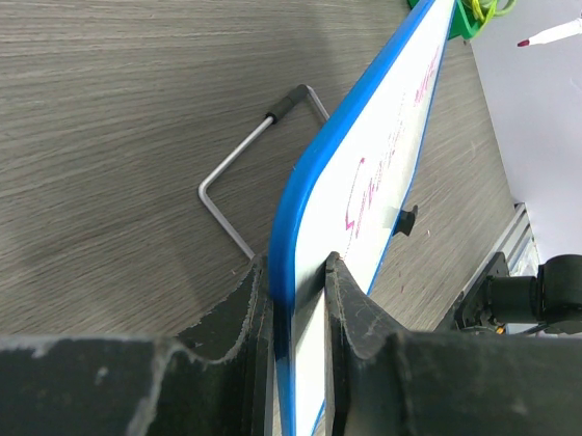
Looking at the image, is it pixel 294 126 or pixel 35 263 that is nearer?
pixel 35 263

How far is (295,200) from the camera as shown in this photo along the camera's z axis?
9.9cm

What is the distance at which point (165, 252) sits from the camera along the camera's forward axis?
238 millimetres

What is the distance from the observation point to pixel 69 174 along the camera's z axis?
0.208 meters

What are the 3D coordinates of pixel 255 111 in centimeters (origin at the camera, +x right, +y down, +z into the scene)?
(-2.6, -7.9, 30.4)

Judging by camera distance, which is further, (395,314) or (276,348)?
(395,314)

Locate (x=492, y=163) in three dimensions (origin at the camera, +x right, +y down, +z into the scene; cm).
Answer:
(34.3, -9.3, 67.9)

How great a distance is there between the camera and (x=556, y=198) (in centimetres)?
71.7

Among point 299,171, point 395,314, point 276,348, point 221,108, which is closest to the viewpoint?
point 299,171

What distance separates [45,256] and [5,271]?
1.6 cm

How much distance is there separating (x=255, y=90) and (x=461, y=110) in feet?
1.408

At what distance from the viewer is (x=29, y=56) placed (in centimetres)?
20.3

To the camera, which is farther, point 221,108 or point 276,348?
point 221,108

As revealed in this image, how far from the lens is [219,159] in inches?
10.81

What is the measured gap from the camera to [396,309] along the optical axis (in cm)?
40.1

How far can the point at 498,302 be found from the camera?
526 millimetres

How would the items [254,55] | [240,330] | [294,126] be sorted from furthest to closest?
[294,126], [254,55], [240,330]

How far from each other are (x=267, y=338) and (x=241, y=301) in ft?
0.058

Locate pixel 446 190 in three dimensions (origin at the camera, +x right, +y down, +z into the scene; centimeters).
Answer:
(20.5, -3.6, 53.0)

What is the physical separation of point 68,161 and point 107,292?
0.069m

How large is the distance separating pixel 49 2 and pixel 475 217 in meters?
0.556

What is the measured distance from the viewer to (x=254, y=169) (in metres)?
0.295

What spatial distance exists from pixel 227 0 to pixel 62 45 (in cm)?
13.3
